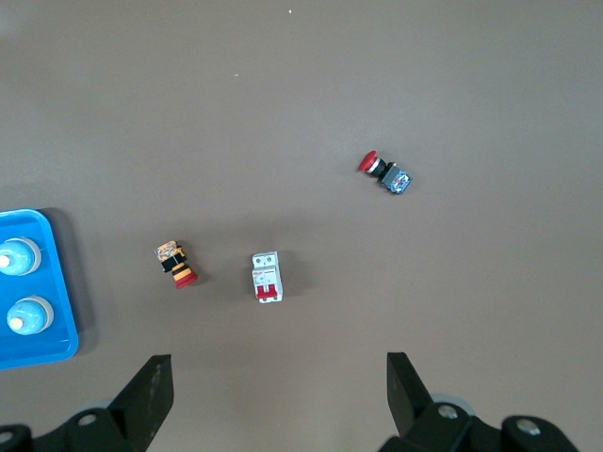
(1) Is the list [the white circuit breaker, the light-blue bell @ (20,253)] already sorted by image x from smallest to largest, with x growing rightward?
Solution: no
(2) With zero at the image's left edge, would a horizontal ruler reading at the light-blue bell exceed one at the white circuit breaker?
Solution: no
